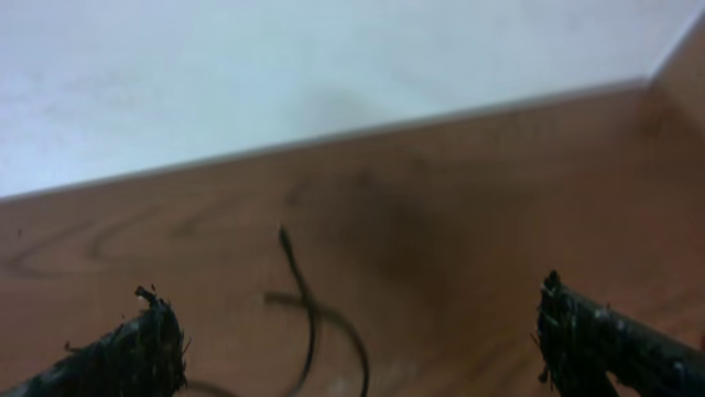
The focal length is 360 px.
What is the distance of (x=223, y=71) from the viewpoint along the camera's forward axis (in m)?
0.39

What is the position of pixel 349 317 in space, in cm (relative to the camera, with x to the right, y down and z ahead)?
(0.1, 12.2, 36.4)

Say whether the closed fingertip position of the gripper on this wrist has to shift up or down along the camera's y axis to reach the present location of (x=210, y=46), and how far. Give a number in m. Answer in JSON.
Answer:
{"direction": "up", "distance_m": 0.188}

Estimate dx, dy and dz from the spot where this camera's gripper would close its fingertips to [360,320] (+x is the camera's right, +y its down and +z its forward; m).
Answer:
(0.012, 0.090, 0.266)

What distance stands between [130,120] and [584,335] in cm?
47.1

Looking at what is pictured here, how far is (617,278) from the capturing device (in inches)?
14.60

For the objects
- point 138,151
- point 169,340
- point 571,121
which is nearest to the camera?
point 169,340

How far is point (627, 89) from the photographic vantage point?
0.53 metres

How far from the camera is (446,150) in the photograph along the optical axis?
0.48 m

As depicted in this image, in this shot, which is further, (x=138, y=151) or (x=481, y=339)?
(x=138, y=151)

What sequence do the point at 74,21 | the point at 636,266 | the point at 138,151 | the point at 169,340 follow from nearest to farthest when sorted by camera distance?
the point at 169,340, the point at 74,21, the point at 636,266, the point at 138,151

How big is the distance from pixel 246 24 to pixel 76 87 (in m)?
0.19

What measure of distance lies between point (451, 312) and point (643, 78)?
0.47m

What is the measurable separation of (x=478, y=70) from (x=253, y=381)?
0.44 metres

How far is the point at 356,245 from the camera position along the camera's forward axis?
407 millimetres

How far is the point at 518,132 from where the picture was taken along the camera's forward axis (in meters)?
0.49

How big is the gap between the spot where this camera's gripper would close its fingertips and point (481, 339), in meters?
0.30

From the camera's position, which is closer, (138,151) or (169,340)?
(169,340)

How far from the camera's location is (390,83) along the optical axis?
1.459 ft

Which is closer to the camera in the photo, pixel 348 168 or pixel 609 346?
pixel 609 346

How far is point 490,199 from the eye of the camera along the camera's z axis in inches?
17.03

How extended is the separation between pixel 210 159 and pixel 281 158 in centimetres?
9.6

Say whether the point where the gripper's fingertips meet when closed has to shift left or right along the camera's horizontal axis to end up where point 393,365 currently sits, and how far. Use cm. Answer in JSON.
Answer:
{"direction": "right", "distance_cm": 4.2}

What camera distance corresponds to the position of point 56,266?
1.343ft

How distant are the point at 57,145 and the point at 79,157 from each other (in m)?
0.03

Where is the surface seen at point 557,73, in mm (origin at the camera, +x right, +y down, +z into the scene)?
(284, -168, 483)

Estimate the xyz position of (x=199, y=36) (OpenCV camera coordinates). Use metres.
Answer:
(-0.149, -0.159, 0.353)
